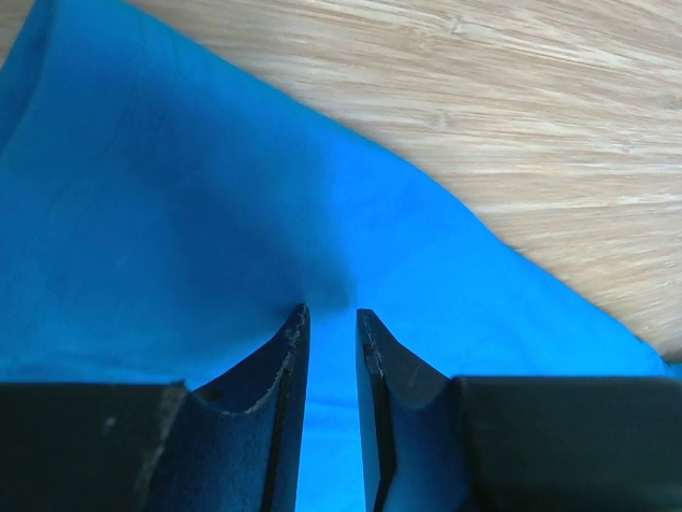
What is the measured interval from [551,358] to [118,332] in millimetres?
240

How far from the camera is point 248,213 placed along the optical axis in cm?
12.4

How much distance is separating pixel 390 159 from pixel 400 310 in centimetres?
6.7

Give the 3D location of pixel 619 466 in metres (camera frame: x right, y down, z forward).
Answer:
(0.020, 0.015, 0.030)

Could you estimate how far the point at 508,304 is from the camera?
8.28 inches

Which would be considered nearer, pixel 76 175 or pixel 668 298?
pixel 76 175

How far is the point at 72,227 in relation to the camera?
104mm

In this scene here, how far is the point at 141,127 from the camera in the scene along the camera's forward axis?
10.0 centimetres

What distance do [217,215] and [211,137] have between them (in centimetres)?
2.3

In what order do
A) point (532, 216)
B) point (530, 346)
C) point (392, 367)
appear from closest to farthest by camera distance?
1. point (392, 367)
2. point (532, 216)
3. point (530, 346)

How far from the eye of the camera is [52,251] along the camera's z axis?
0.10 m

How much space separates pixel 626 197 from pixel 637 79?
6.5 centimetres

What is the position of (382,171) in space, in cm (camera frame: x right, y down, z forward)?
(1.4, -2.7, 13.7)

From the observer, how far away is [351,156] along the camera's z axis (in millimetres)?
130

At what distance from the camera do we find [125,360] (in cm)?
12.9

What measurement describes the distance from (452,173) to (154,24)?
0.350 ft

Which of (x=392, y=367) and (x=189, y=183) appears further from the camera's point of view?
(x=189, y=183)

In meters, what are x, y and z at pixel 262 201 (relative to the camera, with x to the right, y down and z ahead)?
(-0.023, -0.016, 0.124)

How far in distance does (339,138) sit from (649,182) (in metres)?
0.20

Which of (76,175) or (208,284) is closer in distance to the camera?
(76,175)

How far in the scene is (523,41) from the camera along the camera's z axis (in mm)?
145

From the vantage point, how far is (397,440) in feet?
0.16

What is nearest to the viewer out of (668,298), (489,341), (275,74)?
(275,74)
